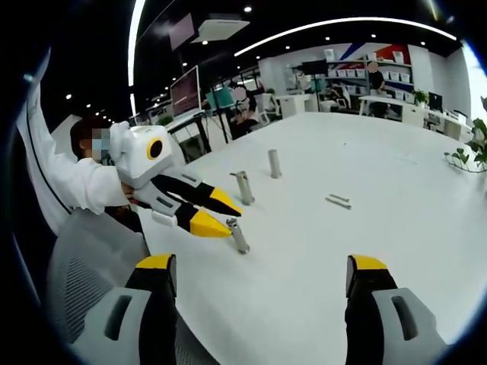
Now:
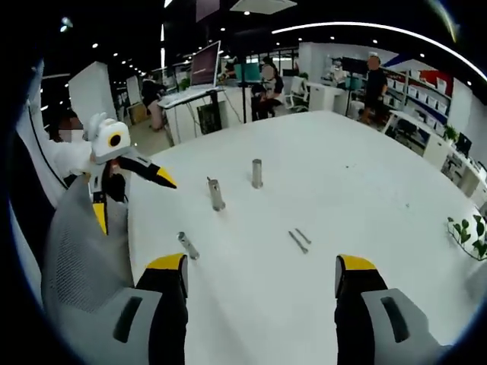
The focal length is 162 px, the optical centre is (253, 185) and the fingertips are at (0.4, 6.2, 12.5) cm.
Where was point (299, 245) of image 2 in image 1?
[340, 205]
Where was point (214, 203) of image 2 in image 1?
[245, 198]
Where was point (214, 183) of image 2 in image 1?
[243, 174]
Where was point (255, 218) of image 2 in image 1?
[289, 199]
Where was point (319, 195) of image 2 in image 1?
[334, 168]
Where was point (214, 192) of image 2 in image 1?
[243, 186]
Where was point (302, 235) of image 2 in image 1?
[338, 197]
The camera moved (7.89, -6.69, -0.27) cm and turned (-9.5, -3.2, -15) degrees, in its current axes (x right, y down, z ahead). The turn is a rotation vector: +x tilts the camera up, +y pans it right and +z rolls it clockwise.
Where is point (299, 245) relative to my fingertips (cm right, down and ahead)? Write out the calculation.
Match in image 1: (340, 205)
Lens distortion: too large to triangulate
Depth: about 25.1 cm
Right of the camera: about 7.7 cm
Down from the camera: about 10.2 cm
From the fingertips = (right, down, depth) - fingertips = (7.7, 10.2, 25.1) - (0.4, 6.2, 12.5) = (7.3, 4.0, 12.6) cm
Between the fingers? no
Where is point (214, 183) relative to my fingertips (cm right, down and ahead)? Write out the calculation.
Match in image 1: (243, 174)
Lens distortion: small
Without the rotation = (243, 174) rotated by (9.5, 3.2, 15) degrees = (259, 146)
Disparity in x = 259 - 214 = 45 px
Pixels from centre = 259 - 253 = 6 px
Depth = (focal length * move right - pixels from centre * move ahead) / disparity = (162 * 7.89 - 6 * (-0.27)) / 45 = (1278.18 - (-1.62)) / 45 = 1279.8 / 45 = 28.4 cm
Right of the camera = (x - centre x) * depth / focal length = (214 - 253) * 28.4 / 162 = -6.8 cm
Down from the camera = (y - centre y) * depth / focal length = (183 - 185) * 28.4 / 162 = -0.4 cm
From the fingertips = (right, down, depth) - fingertips = (-6.8, -0.4, 28.4) - (0.4, 6.2, 12.5) = (-7.2, -6.6, 15.9) cm
Between the fingers? no
